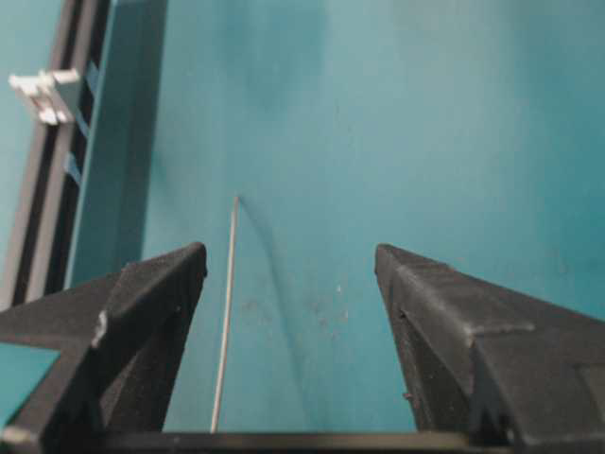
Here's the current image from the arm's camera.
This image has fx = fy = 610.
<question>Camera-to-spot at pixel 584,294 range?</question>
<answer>287 mm</answer>
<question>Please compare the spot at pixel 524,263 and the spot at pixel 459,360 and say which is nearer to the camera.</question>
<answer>The spot at pixel 459,360</answer>
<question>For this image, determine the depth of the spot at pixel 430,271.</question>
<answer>124 mm</answer>
